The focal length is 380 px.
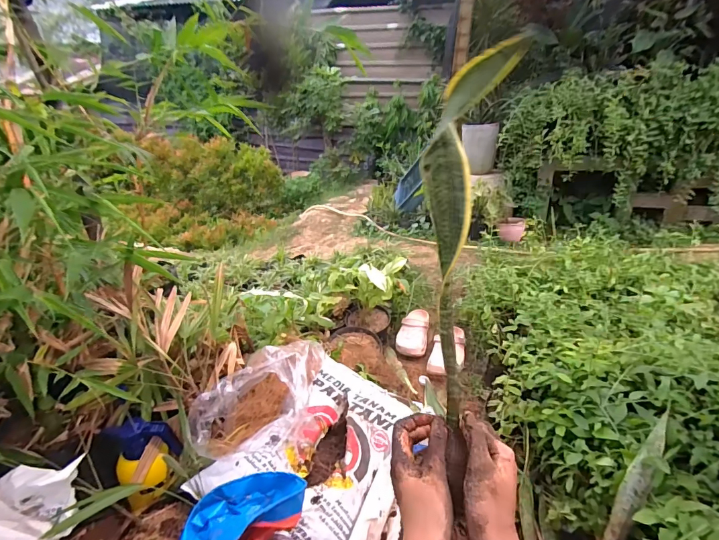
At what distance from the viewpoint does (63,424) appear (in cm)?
97.5

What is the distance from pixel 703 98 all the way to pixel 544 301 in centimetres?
162.7

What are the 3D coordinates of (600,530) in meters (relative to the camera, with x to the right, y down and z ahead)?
(0.443, 0.479, 0.702)

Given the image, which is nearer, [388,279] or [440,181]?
[440,181]

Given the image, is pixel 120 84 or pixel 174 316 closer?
pixel 174 316

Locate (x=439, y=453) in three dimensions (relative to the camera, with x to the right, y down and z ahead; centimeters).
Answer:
(7.7, 17.6, 36.6)

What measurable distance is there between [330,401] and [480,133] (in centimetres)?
194.7

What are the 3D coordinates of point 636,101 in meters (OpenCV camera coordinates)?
(1.384, -0.844, 1.912)

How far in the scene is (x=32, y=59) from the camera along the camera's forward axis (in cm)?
127.1

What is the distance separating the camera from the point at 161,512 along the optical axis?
84.8 cm

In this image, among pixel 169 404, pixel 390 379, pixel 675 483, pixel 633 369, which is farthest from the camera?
pixel 390 379

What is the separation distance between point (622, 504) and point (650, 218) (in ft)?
6.919

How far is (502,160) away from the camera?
2234 millimetres

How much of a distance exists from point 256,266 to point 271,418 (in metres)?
1.244

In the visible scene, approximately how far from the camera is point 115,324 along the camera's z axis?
936mm

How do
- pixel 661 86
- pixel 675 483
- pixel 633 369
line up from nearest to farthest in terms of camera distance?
pixel 675 483 < pixel 633 369 < pixel 661 86

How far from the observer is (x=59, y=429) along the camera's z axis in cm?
100.1

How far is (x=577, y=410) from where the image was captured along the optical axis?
32.76 inches

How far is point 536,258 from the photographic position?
1.452 meters

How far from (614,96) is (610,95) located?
0.86 inches

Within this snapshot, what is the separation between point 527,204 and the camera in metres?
2.255

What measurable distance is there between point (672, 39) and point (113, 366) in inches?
115.08
